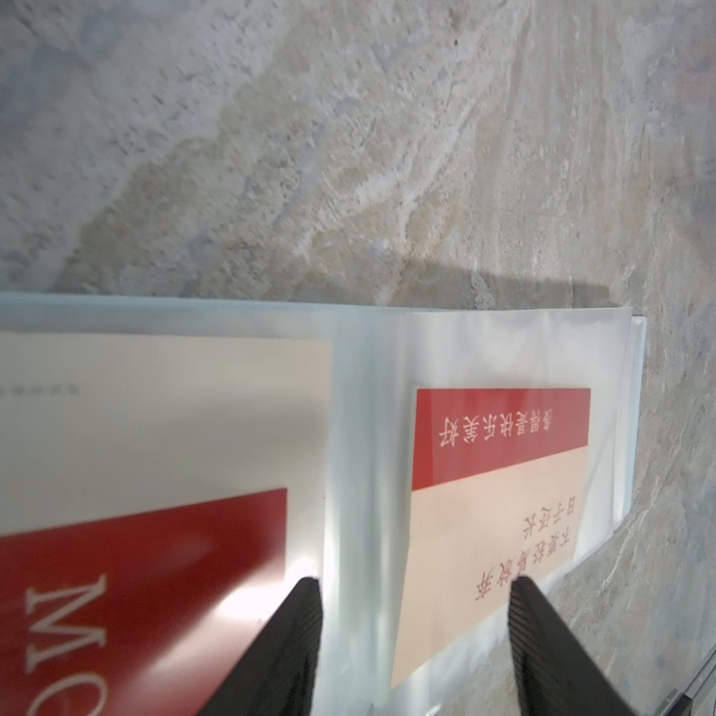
The fingertips would draw level with the card at (498, 443) after a forward move of 71 millimeters.
The lateral move that lines the hand up with the card at (498, 443) is 34 millimeters right.
